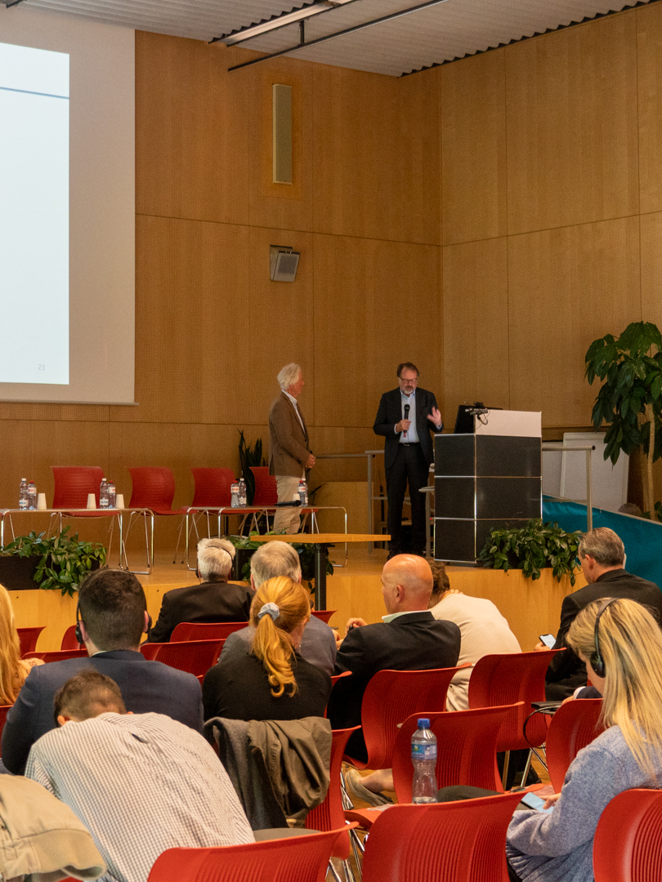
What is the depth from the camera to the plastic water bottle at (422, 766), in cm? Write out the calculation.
Opposite edges: (423, 718), (424, 803)
True span across the line of sight: about 23.9 cm
Span in the image = sqrt((424 - 423)^2 + (803 - 718)^2) = 85 px
Focal length: about 1310 px
Distance from the camera = focal length * true span / span in the image = 1310 * 23.9 / 85 = 368.3 cm
